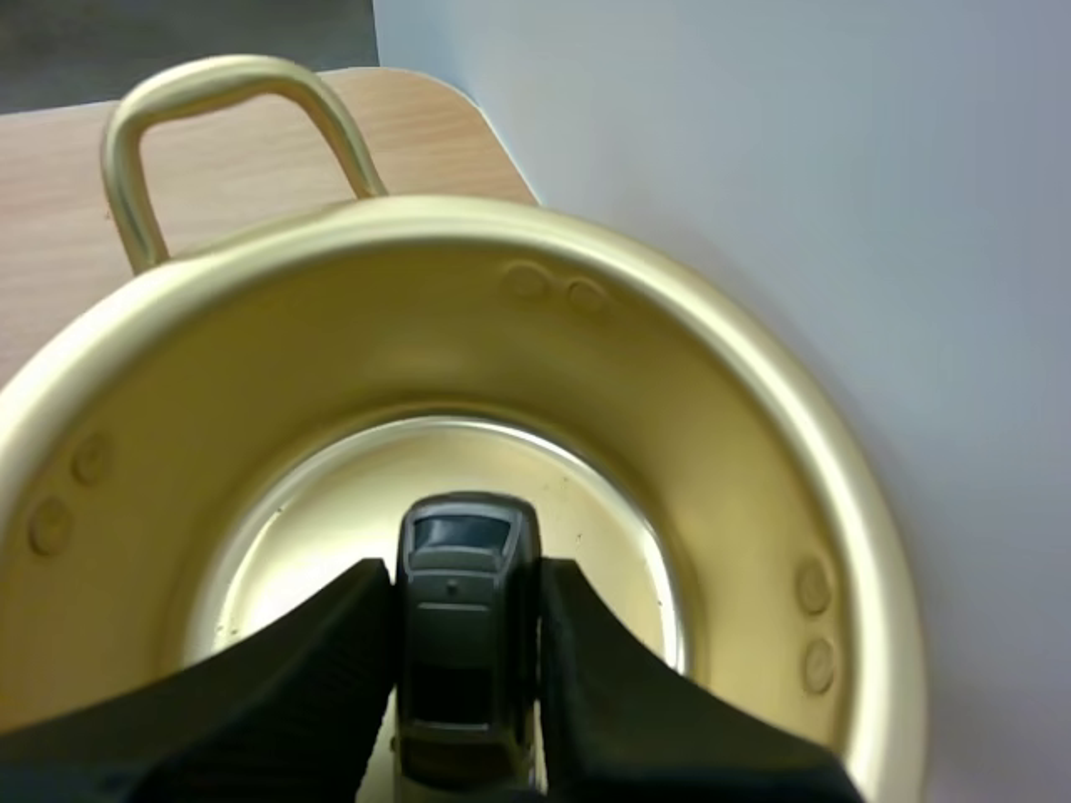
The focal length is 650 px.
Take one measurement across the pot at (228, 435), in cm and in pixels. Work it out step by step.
True span ~ 15.6 cm
Opposite edges: (11, 383), (859, 452)
Apparent span = sqrt((859 - 11)**2 + (452 - 383)**2) = 851 px
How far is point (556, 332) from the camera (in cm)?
16.8
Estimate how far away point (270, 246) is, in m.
0.141
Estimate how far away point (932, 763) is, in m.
0.150
